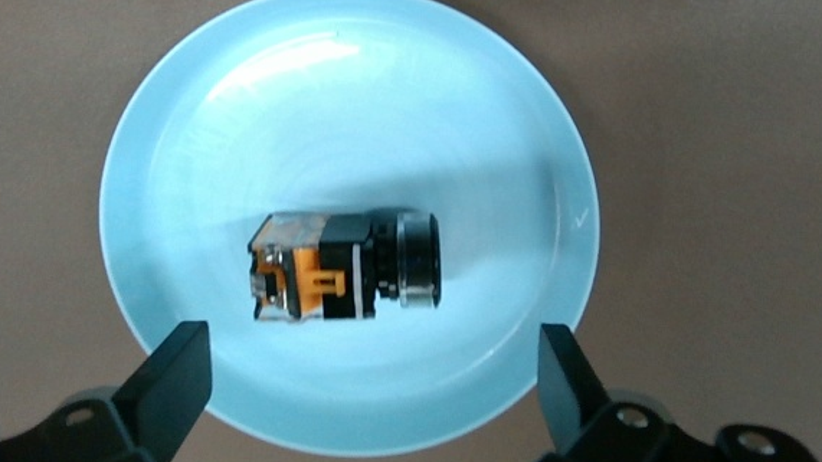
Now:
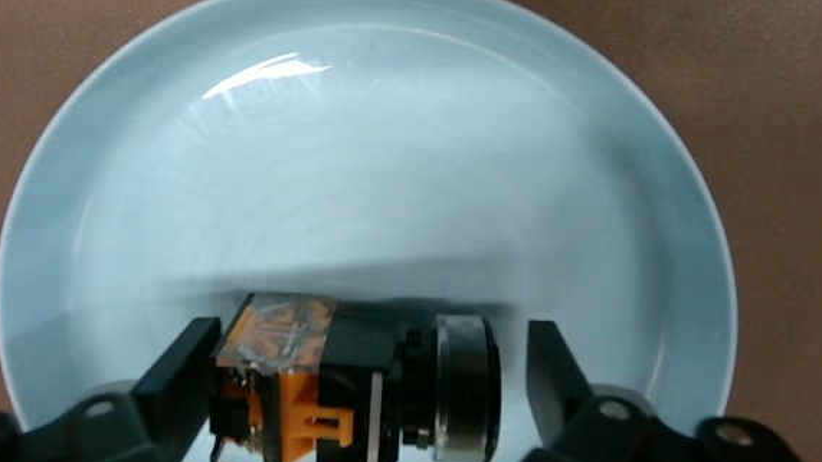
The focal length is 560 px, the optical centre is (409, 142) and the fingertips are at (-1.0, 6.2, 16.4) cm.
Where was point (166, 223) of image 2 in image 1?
[207, 171]
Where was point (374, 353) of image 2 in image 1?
[354, 234]
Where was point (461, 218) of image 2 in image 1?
[410, 147]
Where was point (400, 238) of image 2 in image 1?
[370, 165]
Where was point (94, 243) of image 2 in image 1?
[158, 190]
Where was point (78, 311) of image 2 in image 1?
[154, 237]
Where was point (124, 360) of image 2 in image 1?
[186, 271]
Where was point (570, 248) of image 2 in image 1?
[488, 163]
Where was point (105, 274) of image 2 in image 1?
[169, 209]
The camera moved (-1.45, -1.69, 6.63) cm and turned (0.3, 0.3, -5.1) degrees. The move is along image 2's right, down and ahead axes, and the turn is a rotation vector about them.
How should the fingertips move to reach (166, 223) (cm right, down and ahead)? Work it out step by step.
Match in image 1: (207, 171)
Lens distortion: small
Without the rotation = (207, 171) rotated by (-0.3, -0.3, 5.1) degrees = (202, 156)
Disparity in y = 156 − 223 = -67 px
Pixels from centre = 156 − 142 = 14 px
Depth = (focal length × move down − pixels from centre × move ahead) ÷ disparity = (560 × (-1.69) − 14 × 6.63) ÷ (-67) = (-946.4 − 92.82) ÷ (-67) = -1039.22 ÷ (-67) = 15.5 cm
Right of the camera = (x − centre x) × depth ÷ focal length = (166 − 409) × 15.5 ÷ 560 = -6.7 cm
Down from the camera = (y − centre y) × depth ÷ focal length = (223 − 142) × 15.5 ÷ 560 = 2.2 cm
Offset = (right, down, depth) − fingertips = (-6.7, 2.2, 15.5) − (-1.0, 6.2, 16.4) = (-5.7, -4.0, -0.9) cm
Would closing now pinch that exact spot? no
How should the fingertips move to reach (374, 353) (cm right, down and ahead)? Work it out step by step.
Match in image 1: (354, 234)
Lens distortion: small
Without the rotation = (354, 234) rotated by (-0.3, -0.3, 5.1) degrees = (343, 232)
Disparity in y = 232 − 353 = -121 px
Pixels from centre = 232 − 142 = 90 px
Depth = (focal length × move down − pixels from centre × move ahead) ÷ disparity = (560 × (-1.69) − 90 × 6.63) ÷ (-121) = (-946.4 − 596.7) ÷ (-121) = -1543.1 ÷ (-121) = 12.8 cm
Right of the camera = (x − centre x) × depth ÷ focal length = (374 − 409) × 12.8 ÷ 560 = -0.8 cm
Down from the camera = (y − centre y) × depth ÷ focal length = (353 − 142) × 12.8 ÷ 560 = 4.8 cm
Offset = (right, down, depth) − fingertips = (-0.8, 4.8, 12.8) − (-1.0, 6.2, 16.4) = (0.2, -1.4, -3.6) cm
Would closing now pinch that exact spot? maybe
